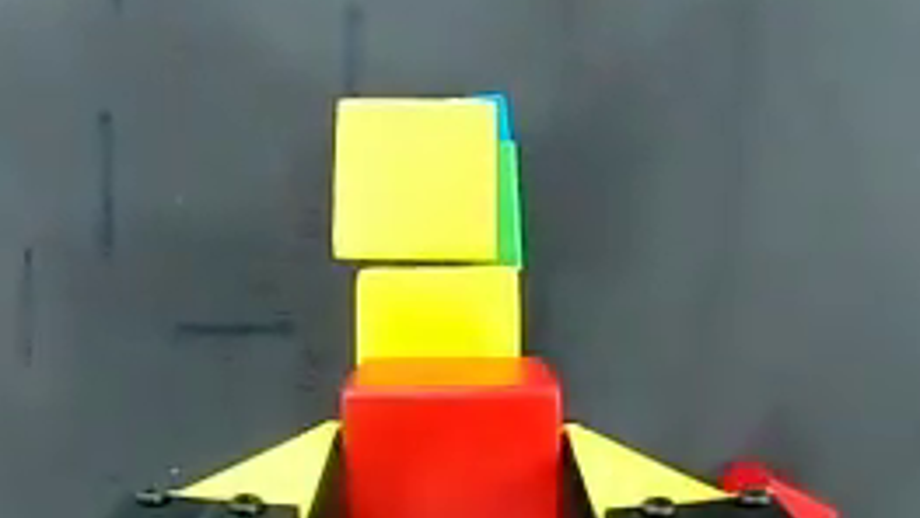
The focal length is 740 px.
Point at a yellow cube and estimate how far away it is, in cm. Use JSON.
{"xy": [411, 159], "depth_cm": 13.9}
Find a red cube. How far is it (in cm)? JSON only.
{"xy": [453, 439], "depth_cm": 10.3}
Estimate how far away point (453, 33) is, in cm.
23.5
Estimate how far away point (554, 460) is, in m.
0.102
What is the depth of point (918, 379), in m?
0.217
